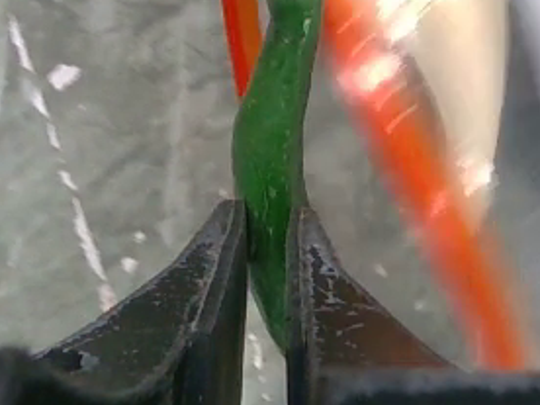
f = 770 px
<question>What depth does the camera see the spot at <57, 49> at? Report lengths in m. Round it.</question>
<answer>~0.23 m</answer>
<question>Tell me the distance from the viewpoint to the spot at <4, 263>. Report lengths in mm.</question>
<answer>~226 mm</answer>
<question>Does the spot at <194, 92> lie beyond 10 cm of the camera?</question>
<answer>yes</answer>
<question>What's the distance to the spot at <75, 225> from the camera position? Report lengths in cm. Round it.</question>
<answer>~23 cm</answer>
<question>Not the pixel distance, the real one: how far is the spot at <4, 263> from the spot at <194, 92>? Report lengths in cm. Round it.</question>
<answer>~8 cm</answer>
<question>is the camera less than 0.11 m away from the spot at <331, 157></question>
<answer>no</answer>
